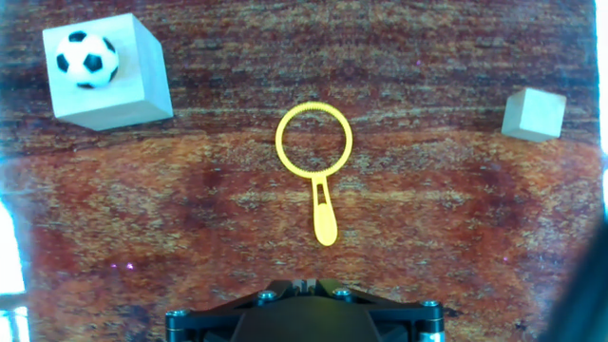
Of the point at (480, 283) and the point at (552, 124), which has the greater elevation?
point at (552, 124)

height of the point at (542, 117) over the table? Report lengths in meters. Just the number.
0.031

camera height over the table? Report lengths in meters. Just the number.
0.335

